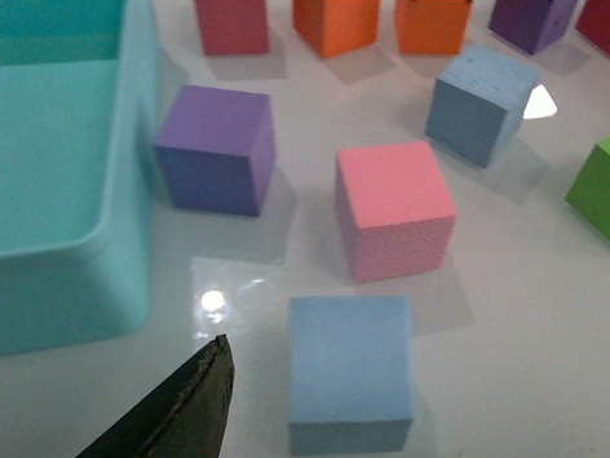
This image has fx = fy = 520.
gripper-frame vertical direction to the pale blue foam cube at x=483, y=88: down
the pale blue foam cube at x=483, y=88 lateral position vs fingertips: 6 cm right
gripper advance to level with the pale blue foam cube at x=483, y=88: 29 cm
